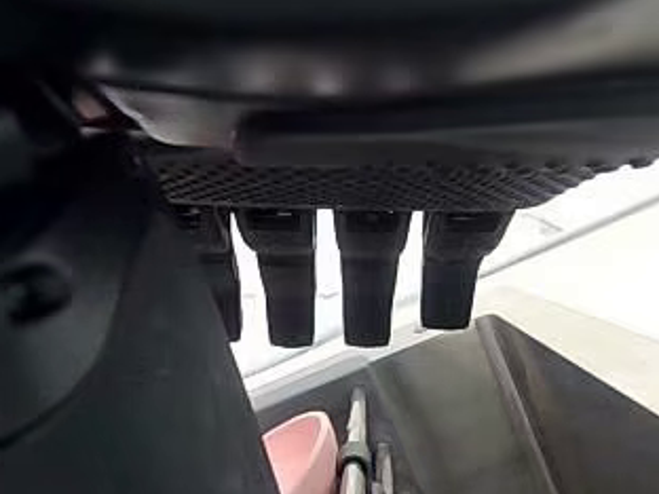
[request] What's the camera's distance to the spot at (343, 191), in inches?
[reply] 3 in
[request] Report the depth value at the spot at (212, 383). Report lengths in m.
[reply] 0.07 m
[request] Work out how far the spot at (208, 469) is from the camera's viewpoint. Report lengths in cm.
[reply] 6 cm
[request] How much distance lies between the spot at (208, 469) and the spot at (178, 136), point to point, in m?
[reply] 0.03 m
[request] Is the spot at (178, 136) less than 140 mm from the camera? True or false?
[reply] true
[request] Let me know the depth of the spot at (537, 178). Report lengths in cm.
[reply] 8 cm
